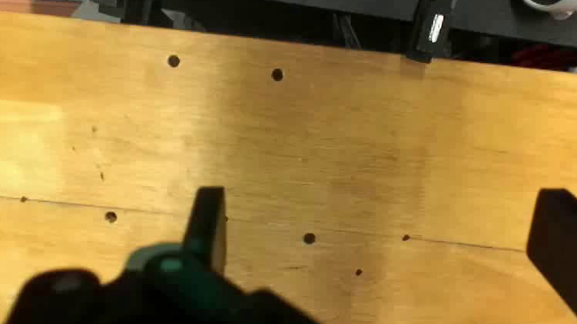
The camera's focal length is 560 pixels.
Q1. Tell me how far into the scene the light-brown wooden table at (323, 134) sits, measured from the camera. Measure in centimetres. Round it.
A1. 47

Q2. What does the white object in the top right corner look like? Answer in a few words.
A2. Part of a white cup or mug

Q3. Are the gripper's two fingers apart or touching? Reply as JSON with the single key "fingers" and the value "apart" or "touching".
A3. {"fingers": "apart"}

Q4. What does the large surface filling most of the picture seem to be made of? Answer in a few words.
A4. Light-brown wood

